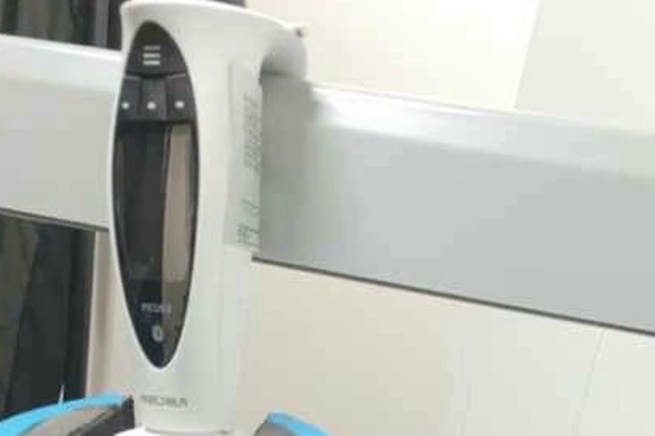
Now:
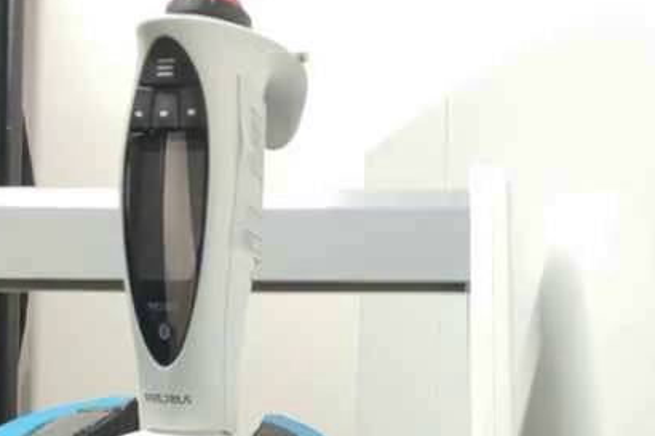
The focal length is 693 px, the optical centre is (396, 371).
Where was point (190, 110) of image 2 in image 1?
moved
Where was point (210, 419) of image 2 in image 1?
moved
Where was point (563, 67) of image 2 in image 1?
out of view
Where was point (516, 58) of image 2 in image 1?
out of view
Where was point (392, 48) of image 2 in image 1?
out of view
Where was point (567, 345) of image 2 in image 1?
out of view
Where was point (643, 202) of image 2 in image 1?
out of view
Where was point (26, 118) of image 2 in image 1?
out of view
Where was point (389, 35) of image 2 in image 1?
out of view
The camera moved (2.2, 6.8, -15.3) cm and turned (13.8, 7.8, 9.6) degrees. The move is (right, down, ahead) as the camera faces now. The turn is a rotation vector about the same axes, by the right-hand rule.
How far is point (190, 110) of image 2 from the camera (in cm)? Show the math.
In image 1: it moved, so can't triangulate
Depth ≈ 11.5 cm
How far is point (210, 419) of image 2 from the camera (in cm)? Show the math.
In image 1: it moved, so can't triangulate
Depth ≈ 12.5 cm
